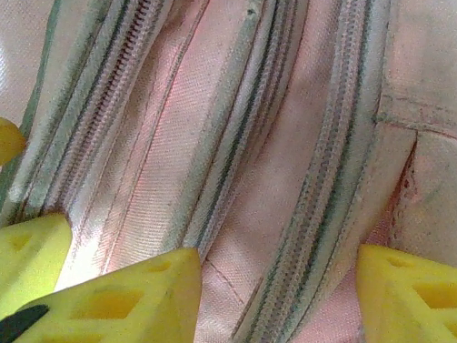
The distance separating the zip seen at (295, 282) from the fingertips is 0.6 cm.
